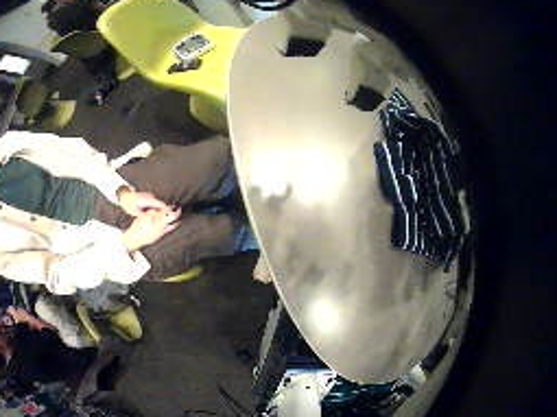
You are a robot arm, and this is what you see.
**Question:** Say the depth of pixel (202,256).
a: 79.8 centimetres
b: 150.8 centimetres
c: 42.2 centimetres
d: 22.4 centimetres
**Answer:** c

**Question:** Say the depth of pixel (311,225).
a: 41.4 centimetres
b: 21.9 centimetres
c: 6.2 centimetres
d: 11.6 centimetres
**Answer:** b

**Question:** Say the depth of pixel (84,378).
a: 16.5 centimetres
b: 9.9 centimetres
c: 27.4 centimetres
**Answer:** b

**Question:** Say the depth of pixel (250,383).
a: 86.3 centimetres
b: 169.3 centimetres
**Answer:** a

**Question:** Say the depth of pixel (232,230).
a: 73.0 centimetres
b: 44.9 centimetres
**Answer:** b

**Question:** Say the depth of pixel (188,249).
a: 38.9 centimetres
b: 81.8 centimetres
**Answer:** a

